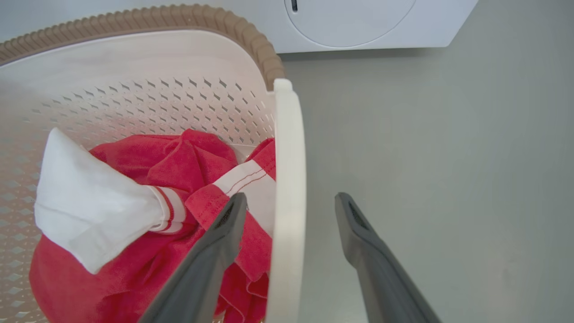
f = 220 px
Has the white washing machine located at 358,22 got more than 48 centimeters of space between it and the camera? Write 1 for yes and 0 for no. 0
